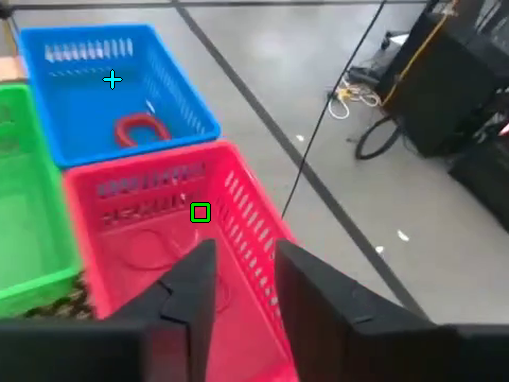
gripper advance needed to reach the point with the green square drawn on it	14.0 centimetres
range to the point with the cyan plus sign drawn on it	32.4 centimetres
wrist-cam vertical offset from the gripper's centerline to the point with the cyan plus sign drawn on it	4.4 centimetres up
